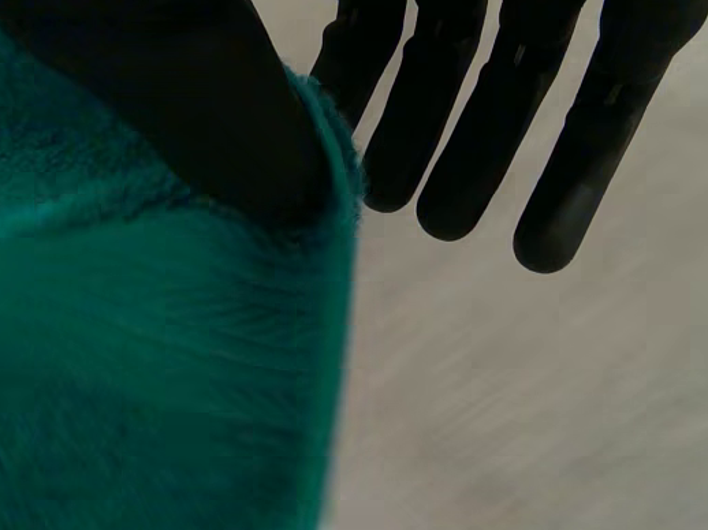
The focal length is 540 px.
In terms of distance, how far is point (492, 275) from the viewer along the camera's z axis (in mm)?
517

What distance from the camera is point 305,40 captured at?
1.903 feet

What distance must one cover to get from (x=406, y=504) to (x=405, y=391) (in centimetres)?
11.0

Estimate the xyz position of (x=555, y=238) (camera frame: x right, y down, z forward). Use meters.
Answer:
(0.045, -0.006, 0.119)

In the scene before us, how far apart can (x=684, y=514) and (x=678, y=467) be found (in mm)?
40

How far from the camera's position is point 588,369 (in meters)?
0.490

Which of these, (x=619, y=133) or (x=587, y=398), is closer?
(x=619, y=133)

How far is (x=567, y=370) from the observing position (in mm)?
495

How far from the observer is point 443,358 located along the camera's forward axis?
525 mm

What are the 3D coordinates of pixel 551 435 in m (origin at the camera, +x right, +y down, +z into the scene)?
(0.184, 0.159, 0.495)

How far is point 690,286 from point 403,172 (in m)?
0.448

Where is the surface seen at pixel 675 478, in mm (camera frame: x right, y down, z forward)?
(287, 191, 466)

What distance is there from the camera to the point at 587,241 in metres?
0.495

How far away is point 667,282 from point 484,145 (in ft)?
1.419

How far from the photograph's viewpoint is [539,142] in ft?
1.677

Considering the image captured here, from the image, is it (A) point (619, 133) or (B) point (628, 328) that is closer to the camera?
(A) point (619, 133)

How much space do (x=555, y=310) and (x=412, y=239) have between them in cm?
15.3

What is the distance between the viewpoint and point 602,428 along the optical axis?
0.484 meters

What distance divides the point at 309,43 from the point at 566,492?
0.520m

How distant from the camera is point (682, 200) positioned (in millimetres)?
476

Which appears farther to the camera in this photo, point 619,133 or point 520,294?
point 520,294
